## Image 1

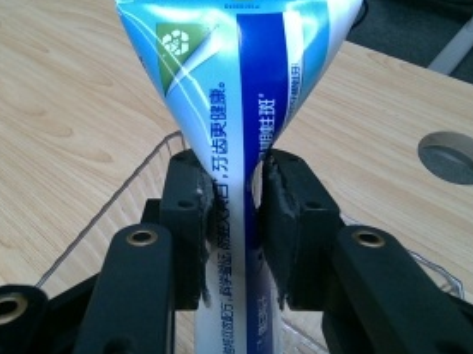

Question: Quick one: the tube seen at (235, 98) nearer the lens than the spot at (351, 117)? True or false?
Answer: True.

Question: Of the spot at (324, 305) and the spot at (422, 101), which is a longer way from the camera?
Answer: spot at (422, 101)

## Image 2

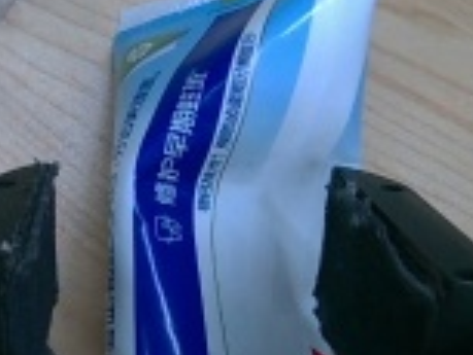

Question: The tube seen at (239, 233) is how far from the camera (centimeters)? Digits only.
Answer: 10.5

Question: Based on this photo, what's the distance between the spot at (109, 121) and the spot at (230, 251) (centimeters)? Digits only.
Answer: 4.8

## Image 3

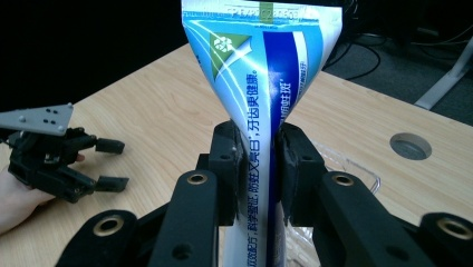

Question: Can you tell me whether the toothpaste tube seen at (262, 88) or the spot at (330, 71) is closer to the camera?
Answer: toothpaste tube seen at (262, 88)

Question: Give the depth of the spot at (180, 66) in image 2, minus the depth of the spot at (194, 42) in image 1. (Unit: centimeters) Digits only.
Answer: 3.4

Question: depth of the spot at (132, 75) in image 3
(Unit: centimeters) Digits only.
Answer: 57.6

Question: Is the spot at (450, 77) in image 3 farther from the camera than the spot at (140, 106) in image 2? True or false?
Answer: True.

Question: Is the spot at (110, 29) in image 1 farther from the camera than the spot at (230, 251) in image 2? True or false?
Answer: True.

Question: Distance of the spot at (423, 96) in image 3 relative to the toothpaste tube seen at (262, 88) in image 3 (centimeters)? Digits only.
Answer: 151.8

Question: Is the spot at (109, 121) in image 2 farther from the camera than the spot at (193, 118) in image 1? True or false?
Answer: True.

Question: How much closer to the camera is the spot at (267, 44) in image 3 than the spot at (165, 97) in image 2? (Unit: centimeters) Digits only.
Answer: 2.8

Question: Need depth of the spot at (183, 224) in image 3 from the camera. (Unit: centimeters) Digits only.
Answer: 5.5

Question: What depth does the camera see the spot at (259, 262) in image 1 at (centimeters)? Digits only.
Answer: 9.4

